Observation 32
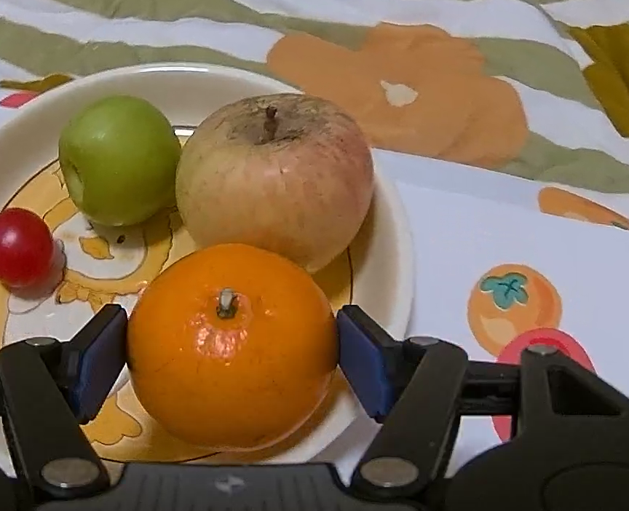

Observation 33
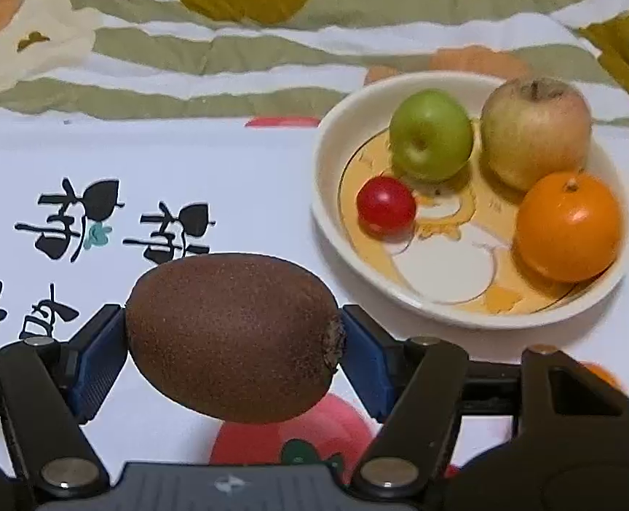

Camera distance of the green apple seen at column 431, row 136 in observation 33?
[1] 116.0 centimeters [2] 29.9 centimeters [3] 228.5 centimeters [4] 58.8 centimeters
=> [2] 29.9 centimeters
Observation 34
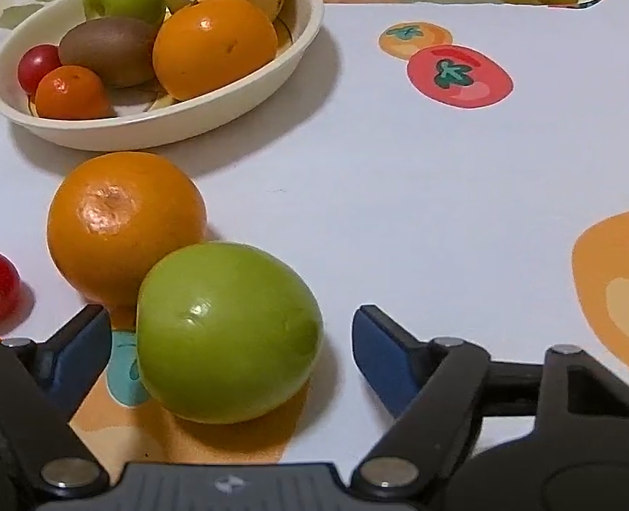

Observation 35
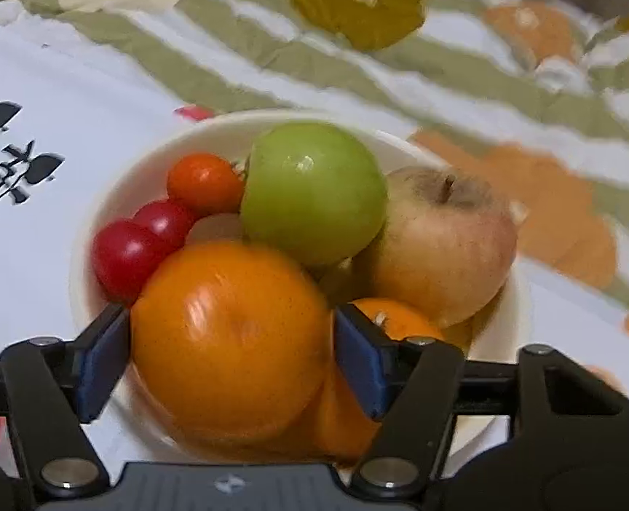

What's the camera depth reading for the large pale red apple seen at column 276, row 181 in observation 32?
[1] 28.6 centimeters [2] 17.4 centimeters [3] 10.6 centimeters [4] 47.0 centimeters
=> [2] 17.4 centimeters
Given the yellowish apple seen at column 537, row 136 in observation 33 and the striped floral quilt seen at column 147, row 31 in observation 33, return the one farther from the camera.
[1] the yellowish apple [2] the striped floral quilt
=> [2] the striped floral quilt
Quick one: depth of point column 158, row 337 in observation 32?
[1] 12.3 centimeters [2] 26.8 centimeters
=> [1] 12.3 centimeters
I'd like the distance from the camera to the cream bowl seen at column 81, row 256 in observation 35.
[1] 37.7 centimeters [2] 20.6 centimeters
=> [2] 20.6 centimeters
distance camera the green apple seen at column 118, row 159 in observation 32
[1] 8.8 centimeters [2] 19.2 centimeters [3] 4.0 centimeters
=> [2] 19.2 centimeters
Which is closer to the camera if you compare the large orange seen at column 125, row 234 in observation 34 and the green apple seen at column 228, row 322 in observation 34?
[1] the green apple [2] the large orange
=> [1] the green apple
